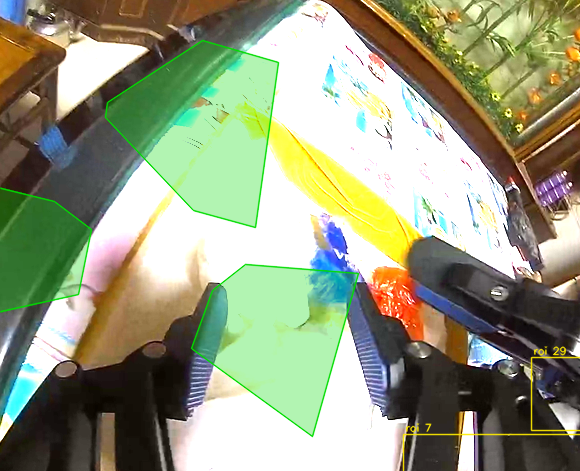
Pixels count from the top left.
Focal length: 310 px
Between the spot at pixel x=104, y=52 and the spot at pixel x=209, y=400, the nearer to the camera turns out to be the spot at pixel x=209, y=400.
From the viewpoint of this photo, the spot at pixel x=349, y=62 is 387 mm away.
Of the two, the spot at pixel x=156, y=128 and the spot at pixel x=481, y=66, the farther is the spot at pixel x=481, y=66.
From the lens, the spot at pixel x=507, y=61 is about 972 mm away.
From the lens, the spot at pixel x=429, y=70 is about 1019 mm away.
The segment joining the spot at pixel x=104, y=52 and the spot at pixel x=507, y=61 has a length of 1792 mm.
